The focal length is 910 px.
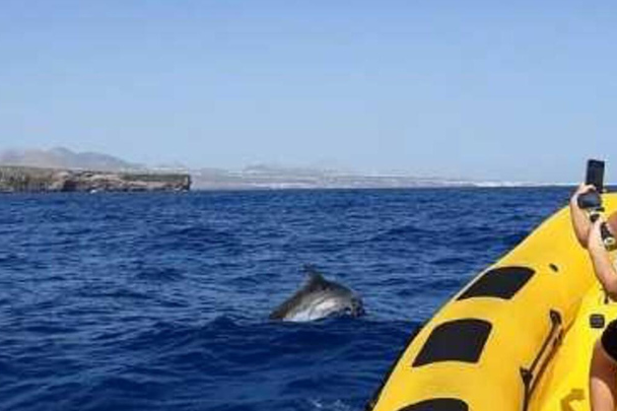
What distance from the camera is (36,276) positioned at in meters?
18.2

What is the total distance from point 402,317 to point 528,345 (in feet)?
23.6

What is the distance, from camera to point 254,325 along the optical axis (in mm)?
11830

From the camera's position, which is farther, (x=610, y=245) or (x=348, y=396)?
(x=348, y=396)

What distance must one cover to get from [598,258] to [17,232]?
3127 cm

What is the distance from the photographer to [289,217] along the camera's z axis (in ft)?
136

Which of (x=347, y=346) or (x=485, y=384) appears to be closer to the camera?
(x=485, y=384)

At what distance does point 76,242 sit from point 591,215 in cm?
2476

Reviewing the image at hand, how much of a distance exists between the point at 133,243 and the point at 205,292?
1175 centimetres

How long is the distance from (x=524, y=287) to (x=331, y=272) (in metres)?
11.6

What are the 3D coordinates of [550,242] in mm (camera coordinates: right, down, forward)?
(2051, 311, 7787)

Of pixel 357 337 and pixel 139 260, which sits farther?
pixel 139 260

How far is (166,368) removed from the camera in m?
9.56

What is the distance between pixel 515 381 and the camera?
15.5 feet

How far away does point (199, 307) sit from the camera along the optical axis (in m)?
13.7

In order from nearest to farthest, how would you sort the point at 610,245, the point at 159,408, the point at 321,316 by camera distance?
the point at 610,245 < the point at 159,408 < the point at 321,316

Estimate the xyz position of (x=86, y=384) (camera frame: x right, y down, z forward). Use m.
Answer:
(-2.18, 1.75, 8.84)

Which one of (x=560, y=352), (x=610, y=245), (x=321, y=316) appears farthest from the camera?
(x=321, y=316)

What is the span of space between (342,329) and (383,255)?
31.9ft

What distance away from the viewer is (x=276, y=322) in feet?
39.6

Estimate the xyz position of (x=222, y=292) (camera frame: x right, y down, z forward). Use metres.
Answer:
(-1.44, 1.46, 15.19)

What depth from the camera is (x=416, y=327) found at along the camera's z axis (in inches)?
464

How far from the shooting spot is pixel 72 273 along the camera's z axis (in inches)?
734
